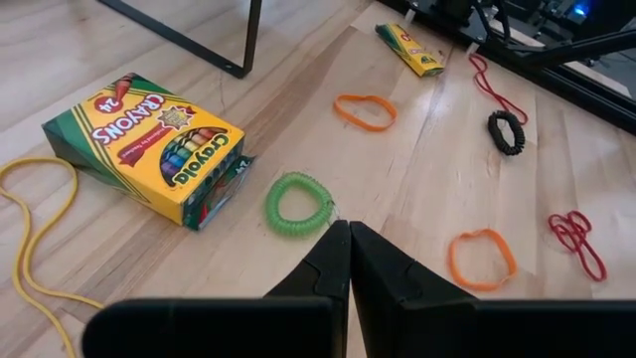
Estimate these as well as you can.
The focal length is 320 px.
The z-distance from the camera to the small yellow packet seen at (409,50) is 0.407 metres.
Out of the table seen at (505,131) and the surface at (455,283), the one further from the camera is the table seen at (505,131).
In this image, the depth of the surface at (290,145) is roughly 0.271 metres.
Relative to the camera, the surface at (536,291) sits at a depth of 0.252 metres.
